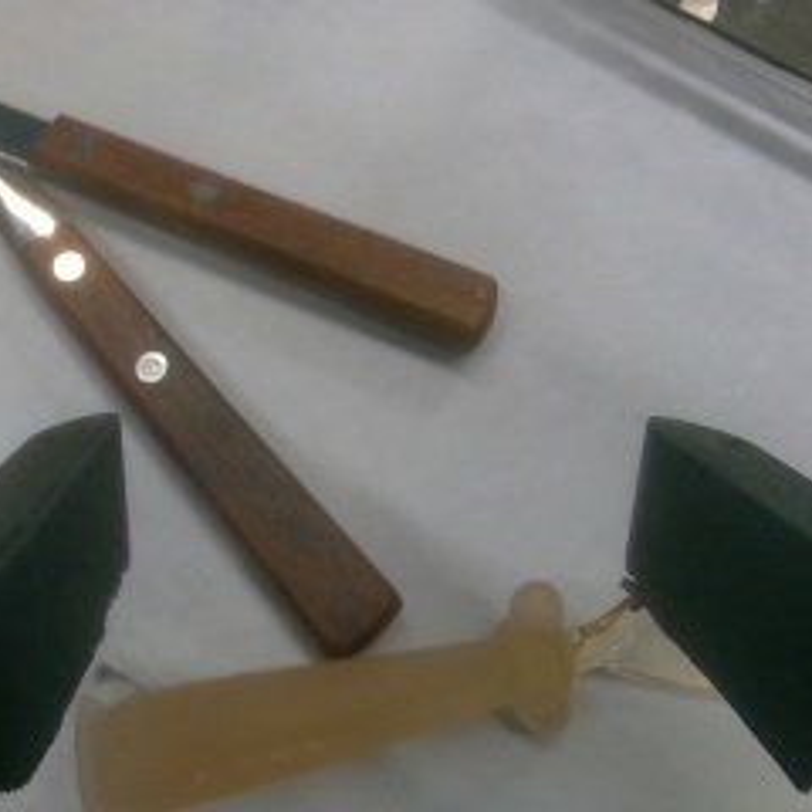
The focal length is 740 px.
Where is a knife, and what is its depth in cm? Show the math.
Location: (434, 296)
Endpoints: (49, 180), (72, 120)
Size in pixels = sqrt((72 - 49)^2 + (180 - 120)^2) = 64 px
Real size: about 1.3 cm
Distance = focal length * real size / size in pixels = 740 * 1.3 / 64 = 15.0 cm
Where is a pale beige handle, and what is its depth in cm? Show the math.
Location: (194, 742)
Endpoints: (83, 777), (570, 649)
Size in pixels = sqrt((570 - 83)^2 + (777 - 649)^2) = 504 px
Real size: about 8.6 cm
Distance = focal length * real size / size in pixels = 740 * 8.6 / 504 = 12.6 cm
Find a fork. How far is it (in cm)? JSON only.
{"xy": [329, 580], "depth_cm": 12.5}
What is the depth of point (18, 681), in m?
0.07
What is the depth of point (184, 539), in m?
0.14
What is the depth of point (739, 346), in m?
0.15
